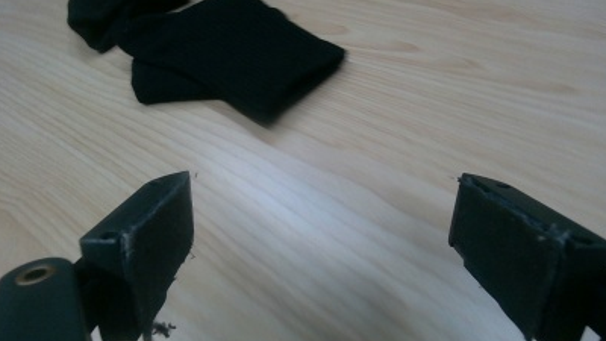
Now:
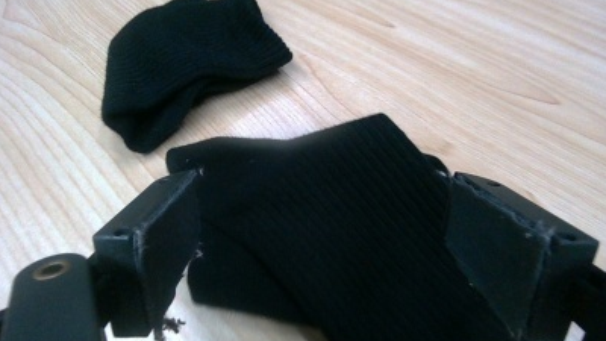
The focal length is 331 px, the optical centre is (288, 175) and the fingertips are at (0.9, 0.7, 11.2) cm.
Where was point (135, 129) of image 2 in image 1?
[93, 33]
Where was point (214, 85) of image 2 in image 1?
[143, 6]
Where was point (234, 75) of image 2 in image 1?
out of view
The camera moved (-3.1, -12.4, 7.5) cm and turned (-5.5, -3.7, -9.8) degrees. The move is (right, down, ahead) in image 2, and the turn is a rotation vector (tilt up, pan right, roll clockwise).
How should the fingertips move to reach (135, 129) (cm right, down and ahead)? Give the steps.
Same point in image 1: (93, 33)
Lens distortion: small
Without the rotation = (93, 33) rotated by (5.5, 3.7, 9.8) degrees = (141, -31)
Shift in y = -31 - 129 = -160 px
Pixels from centre = -31 - 175 = -206 px
Depth = (focal length * move down - pixels from centre * move ahead) / shift = (331 * (-12.4) - (-206) * 7.5) / (-160) = (-4104.4 - (-1545)) / (-160) = -2559.4 / (-160) = 16.0 cm
Right of the camera = (x - centre x) * depth / focal length = (135 - 288) * 16.0 / 331 = -7.4 cm
Down from the camera = (y - centre y) * depth / focal length = (129 - 175) * 16.0 / 331 = -2.2 cm
Offset = (right, down, depth) - fingertips = (-7.4, -2.2, 16.0) - (0.9, 0.7, 11.2) = (-8.3, -2.9, 4.8) cm
Between the fingers? no
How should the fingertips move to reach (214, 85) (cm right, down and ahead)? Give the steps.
Same point in image 1: (143, 6)
Lens distortion: small
Without the rotation = (143, 6) rotated by (5.5, 3.7, 9.8) degrees = (194, -53)
Shift in y = -53 - 85 = -138 px
Pixels from centre = -53 - 175 = -228 px
Depth = (focal length * move down - pixels from centre * move ahead) / shift = (331 * (-12.4) - (-228) * 7.5) / (-138) = (-4104.4 - (-1710)) / (-138) = -2394.4 / (-138) = 17.4 cm
Right of the camera = (x - centre x) * depth / focal length = (214 - 288) * 17.4 / 331 = -3.9 cm
Down from the camera = (y - centre y) * depth / focal length = (85 - 175) * 17.4 / 331 = -4.7 cm
Offset = (right, down, depth) - fingertips = (-3.9, -4.7, 17.4) - (0.9, 0.7, 11.2) = (-4.8, -5.4, 6.2) cm
Between the fingers? no
